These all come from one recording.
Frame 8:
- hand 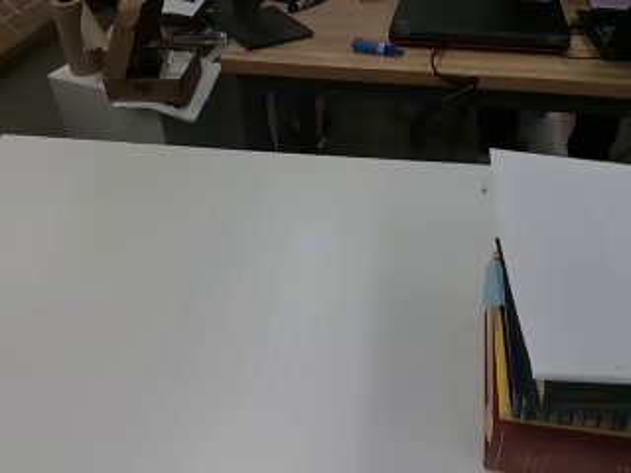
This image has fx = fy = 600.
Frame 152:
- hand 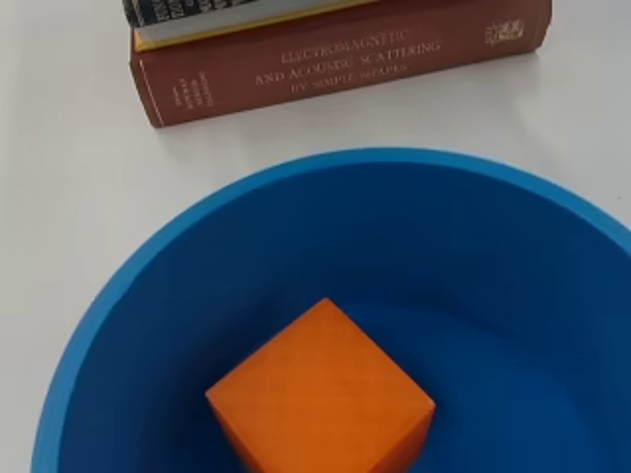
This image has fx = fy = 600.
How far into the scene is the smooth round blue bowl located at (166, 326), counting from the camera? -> 0.20 metres
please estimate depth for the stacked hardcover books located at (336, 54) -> 0.35 metres
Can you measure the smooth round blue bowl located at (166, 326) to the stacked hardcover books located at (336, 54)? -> 0.21 metres
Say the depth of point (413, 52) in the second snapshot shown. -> 0.36 metres
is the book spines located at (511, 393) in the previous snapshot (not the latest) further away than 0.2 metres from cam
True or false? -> True
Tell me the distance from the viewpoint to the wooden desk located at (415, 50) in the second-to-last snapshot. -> 1.26 metres
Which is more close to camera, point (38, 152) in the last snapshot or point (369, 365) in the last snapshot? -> Point (369, 365) in the last snapshot
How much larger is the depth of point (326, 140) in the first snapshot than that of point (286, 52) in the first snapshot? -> 1.15 metres
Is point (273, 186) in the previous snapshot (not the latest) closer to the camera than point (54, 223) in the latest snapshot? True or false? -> False
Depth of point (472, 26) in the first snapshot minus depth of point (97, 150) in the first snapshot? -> 0.49 metres
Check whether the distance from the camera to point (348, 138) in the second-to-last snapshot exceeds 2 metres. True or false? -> True
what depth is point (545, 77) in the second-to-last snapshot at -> 1.15 metres
